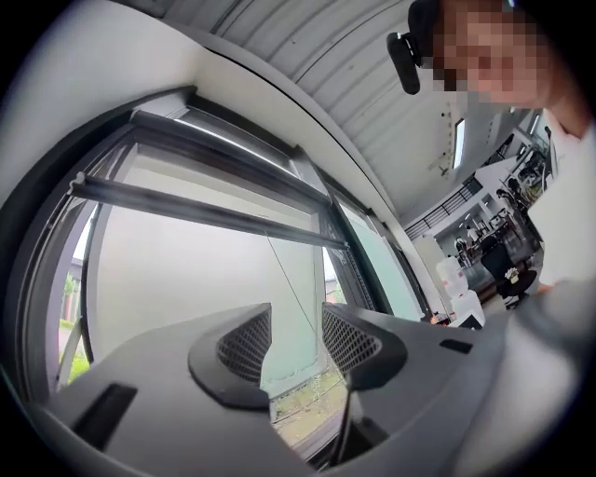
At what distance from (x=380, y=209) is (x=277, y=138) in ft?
7.28

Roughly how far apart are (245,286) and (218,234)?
184 millimetres

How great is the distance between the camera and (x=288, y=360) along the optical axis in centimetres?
43.7

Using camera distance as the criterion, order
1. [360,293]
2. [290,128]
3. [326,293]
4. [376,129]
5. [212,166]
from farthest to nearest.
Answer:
[376,129], [290,128], [326,293], [360,293], [212,166]

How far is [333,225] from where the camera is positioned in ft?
2.17

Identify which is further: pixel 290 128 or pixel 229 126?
pixel 290 128

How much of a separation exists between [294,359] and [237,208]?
2.031 ft

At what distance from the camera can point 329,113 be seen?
114.1 cm

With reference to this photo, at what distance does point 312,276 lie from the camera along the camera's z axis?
64.9 cm

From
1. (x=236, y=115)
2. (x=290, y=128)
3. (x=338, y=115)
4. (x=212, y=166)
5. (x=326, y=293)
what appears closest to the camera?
(x=212, y=166)

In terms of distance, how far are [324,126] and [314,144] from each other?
0.692 feet

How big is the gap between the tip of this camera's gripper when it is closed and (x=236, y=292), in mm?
360

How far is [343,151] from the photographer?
1223 mm

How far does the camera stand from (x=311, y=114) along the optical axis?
0.95 meters

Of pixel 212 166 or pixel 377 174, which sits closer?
pixel 212 166

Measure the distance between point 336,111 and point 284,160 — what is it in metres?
0.84

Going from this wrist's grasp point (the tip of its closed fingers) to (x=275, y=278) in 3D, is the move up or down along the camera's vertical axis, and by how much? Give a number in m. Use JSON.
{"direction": "down", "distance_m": 0.099}

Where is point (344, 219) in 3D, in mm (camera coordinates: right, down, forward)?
(235, -86, 662)

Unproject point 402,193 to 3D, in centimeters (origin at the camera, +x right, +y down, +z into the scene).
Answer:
(234.7, -96.2, 258.2)

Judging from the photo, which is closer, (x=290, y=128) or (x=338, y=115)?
(x=290, y=128)

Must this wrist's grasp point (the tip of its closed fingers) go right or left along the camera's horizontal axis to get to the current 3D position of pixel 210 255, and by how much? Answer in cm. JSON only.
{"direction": "left", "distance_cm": 25.3}

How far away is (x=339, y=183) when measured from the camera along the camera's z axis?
5.205 feet

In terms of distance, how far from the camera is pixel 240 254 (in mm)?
435

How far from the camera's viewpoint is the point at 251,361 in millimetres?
77

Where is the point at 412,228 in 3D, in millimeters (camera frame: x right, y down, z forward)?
(3419, -246, 3447)

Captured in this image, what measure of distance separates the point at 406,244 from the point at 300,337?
2.96 metres

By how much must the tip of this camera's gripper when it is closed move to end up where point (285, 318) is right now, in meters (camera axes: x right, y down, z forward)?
(-0.047, 0.255, 0.380)
